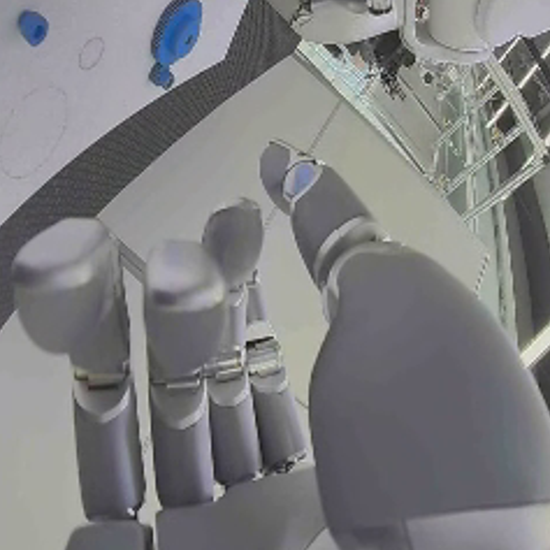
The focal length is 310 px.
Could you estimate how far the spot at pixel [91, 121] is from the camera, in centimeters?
About 25.7 centimeters
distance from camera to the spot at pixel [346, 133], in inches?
About 49.1 inches
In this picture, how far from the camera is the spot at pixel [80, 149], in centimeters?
About 26.6 centimeters
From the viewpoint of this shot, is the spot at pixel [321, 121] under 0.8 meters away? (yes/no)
No
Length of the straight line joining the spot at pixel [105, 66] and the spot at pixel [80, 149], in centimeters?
About 7.4 centimeters
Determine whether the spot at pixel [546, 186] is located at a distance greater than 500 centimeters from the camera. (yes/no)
No
